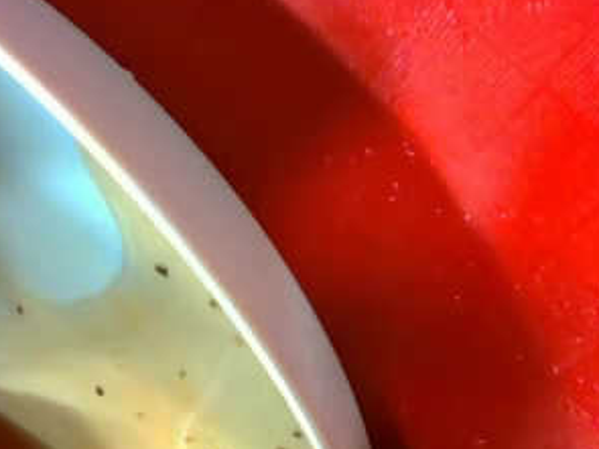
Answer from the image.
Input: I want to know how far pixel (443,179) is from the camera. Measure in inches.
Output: approx. 2.7 inches
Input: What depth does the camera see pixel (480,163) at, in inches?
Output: approx. 2.6 inches
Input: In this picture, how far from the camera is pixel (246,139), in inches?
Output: approx. 3.0 inches
